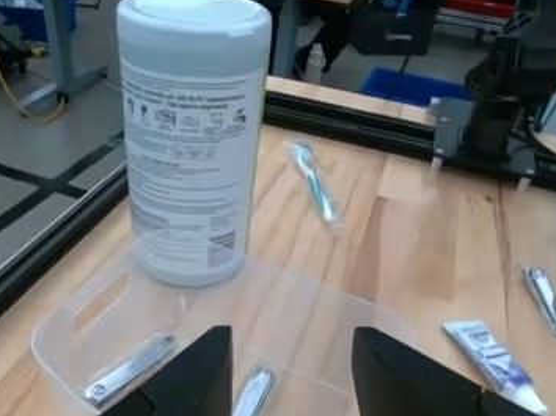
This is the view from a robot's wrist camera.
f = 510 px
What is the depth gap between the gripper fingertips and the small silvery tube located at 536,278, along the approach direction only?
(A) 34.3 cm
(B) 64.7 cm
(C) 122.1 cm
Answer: A
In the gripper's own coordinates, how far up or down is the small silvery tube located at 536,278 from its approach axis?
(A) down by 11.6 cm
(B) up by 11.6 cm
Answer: A
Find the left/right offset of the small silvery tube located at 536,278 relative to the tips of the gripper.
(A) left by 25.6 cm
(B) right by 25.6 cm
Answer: B
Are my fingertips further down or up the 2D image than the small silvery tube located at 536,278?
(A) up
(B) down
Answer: B
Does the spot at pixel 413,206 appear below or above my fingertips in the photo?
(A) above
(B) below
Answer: A
